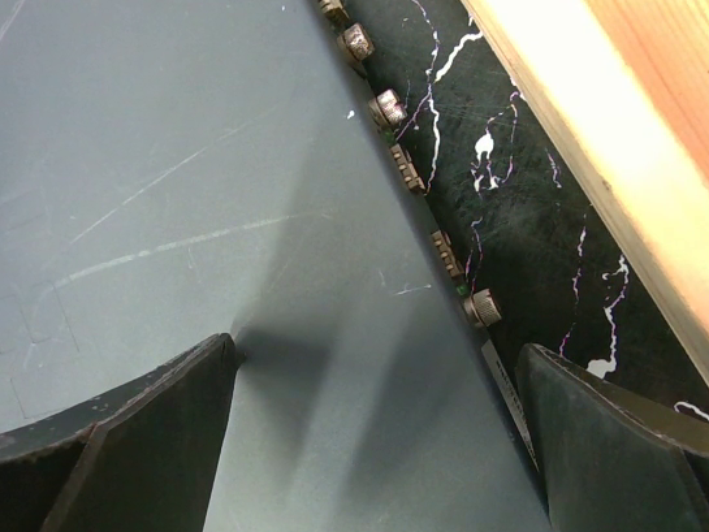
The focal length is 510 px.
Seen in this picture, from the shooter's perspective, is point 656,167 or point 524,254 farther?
point 524,254

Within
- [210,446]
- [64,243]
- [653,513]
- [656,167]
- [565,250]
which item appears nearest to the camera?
[653,513]

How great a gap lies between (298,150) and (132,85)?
0.065 m

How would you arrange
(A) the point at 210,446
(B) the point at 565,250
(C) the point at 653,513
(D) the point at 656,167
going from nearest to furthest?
(C) the point at 653,513 < (D) the point at 656,167 < (A) the point at 210,446 < (B) the point at 565,250

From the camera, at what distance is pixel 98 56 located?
17.2 centimetres

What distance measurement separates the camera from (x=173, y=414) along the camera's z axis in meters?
0.105

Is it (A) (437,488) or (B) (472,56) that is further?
(B) (472,56)

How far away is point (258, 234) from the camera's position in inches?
5.93

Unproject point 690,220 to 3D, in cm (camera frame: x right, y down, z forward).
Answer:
(6.9, -0.9, 10.2)

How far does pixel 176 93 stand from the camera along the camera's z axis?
0.527ft

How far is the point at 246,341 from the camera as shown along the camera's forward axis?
0.153 meters

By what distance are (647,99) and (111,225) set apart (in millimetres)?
159

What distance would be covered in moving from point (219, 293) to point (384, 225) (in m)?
0.056

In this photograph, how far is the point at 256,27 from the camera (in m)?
0.149

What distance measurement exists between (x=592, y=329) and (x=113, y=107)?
6.66 inches

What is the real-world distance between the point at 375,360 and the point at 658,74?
0.116 meters

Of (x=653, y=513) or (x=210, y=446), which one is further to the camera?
(x=210, y=446)

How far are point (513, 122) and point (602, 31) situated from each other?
0.055 metres

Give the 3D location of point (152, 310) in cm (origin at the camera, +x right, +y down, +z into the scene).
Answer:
(-6.5, 1.4, 16.6)

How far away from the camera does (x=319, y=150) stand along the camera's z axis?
0.468ft

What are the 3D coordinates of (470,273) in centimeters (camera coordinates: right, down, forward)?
(3.9, 0.3, 17.0)

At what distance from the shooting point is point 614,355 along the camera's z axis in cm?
15.3

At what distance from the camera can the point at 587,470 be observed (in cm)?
9.5
